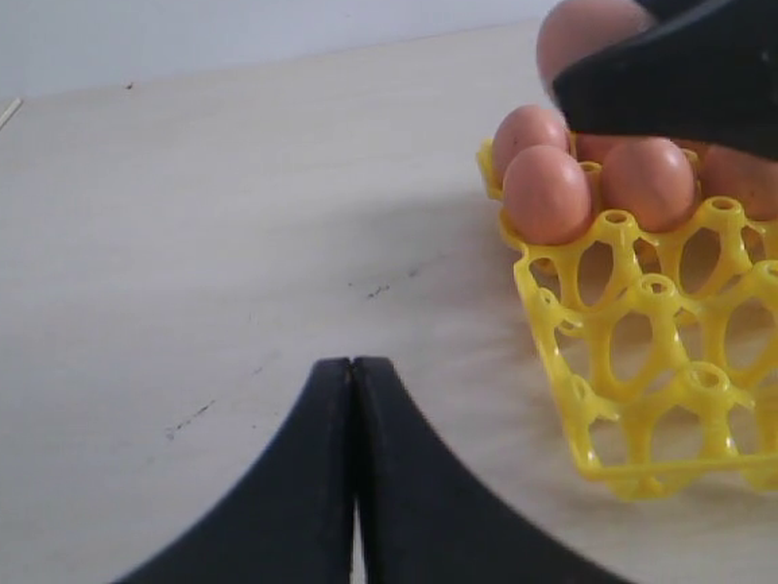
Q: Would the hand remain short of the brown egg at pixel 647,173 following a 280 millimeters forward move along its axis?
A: No.
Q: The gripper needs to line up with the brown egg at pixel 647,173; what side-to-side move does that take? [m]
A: right 0.141
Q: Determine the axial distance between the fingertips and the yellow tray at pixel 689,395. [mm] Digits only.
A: 106
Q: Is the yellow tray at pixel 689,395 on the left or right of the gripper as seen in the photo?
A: right
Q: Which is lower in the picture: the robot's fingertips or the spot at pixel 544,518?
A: The spot at pixel 544,518.
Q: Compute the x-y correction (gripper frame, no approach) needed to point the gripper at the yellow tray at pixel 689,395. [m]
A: right 0.124, down 0.070
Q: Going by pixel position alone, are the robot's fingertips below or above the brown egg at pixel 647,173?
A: Below.
